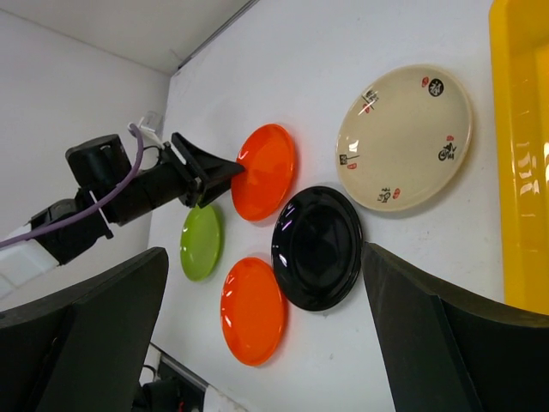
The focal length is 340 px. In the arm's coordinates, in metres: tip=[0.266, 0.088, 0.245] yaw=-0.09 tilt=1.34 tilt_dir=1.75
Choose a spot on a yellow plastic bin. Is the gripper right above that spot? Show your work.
Yellow plastic bin: at (519, 21)
Spot straight below the gripper: (471, 285)
Gap right in the picture ≈ 0.088 m
Gap up in the picture ≈ 0.178 m
Picture right, in the arm's axes = (cos(yaw), sin(yaw)) = (cos(-0.09), sin(-0.09)) = (0.996, -0.090)
Picture up, in the arm's axes = (-sin(yaw), cos(yaw)) = (0.090, 0.996)
Move = gap right * picture right + gap up * picture up = 0.088 * (0.996, -0.090) + 0.178 * (0.090, 0.996) = (0.104, 0.169) m
Target = tip + move = (0.266, 0.088) + (0.104, 0.169) = (0.370, 0.257) m
Distance to move = sqrt(0.104^2 + 0.169^2) = 0.198 m
Lined up (within 0.02 m)? 0.198 >= 0.02, so no
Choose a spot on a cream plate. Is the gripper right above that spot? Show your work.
Cream plate: at (405, 137)
Spot straight below the gripper: (471, 285)
Gap right in the picture ≈ -0.032 m
Gap up in the picture ≈ 0.154 m
Picture right, in the arm's axes = (cos(yaw), sin(yaw)) = (cos(-0.09), sin(-0.09)) = (0.996, -0.090)
Picture up, in the arm's axes = (-sin(yaw), cos(yaw)) = (0.090, 0.996)
Move = gap right * picture right + gap up * picture up = -0.032 * (0.996, -0.090) + 0.154 * (0.090, 0.996) = (-0.018, 0.156) m
Target = tip + move = (0.266, 0.088) + (-0.018, 0.156) = (0.248, 0.244) m
Distance to move = sqrt((-0.018)^2 + 0.156^2) = 0.157 m
Lined up (within 0.02 m)? 0.157 >= 0.02, so no
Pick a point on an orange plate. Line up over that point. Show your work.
Orange plate: at (252, 299)
Spot straight below the gripper: (471, 285)
Gap right in the picture ≈ -0.302 m
Gap up in the picture ≈ 0.010 m (as if seen from straight overhead; perspective puts the point's pixel below the landing spot)
Picture right, in the arm's axes = (cos(yaw), sin(yaw)) = (cos(-0.09), sin(-0.09)) = (0.996, -0.090)
Picture up, in the arm's axes = (-sin(yaw), cos(yaw)) = (0.090, 0.996)
Move = gap right * picture right + gap up * picture up = -0.302 * (0.996, -0.090) + 0.010 * (0.090, 0.996) = (-0.300, 0.037) m
Target = tip + move = (0.266, 0.088) + (-0.300, 0.037) = (-0.034, 0.125) m
Distance to move = sqrt((-0.300)^2 + 0.037^2) = 0.302 m
Lined up before moving (within 0.02 m)? 0.302 >= 0.02, so no
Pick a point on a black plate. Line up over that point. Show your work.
Black plate: at (317, 236)
Spot straight below the gripper: (471, 285)
Gap right in the picture ≈ -0.163 m
Gap up in the picture ≈ 0.076 m
Picture right, in the arm's axes = (cos(yaw), sin(yaw)) = (cos(-0.09), sin(-0.09)) = (0.996, -0.090)
Picture up, in the arm's axes = (-sin(yaw), cos(yaw)) = (0.090, 0.996)
Move = gap right * picture right + gap up * picture up = -0.163 * (0.996, -0.090) + 0.076 * (0.090, 0.996) = (-0.156, 0.090) m
Target = tip + move = (0.266, 0.088) + (-0.156, 0.090) = (0.110, 0.178) m
Distance to move = sqrt((-0.156)^2 + 0.090^2) = 0.180 m
Lined up before moving (within 0.02 m)? 0.180 >= 0.02, so no
